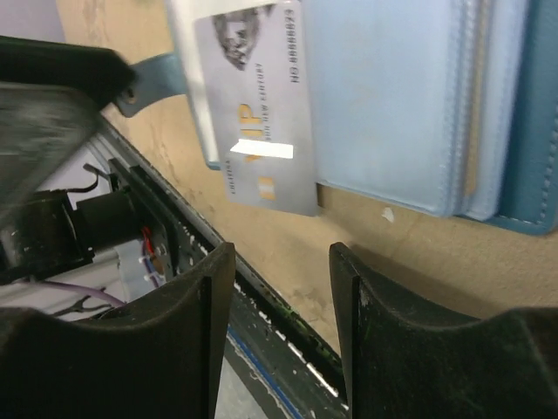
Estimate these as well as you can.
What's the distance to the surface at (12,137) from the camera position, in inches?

3.4in

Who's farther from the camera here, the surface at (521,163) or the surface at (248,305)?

The surface at (248,305)

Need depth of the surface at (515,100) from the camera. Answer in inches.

3.1in

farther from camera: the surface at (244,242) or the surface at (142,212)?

The surface at (142,212)

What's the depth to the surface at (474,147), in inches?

3.3in

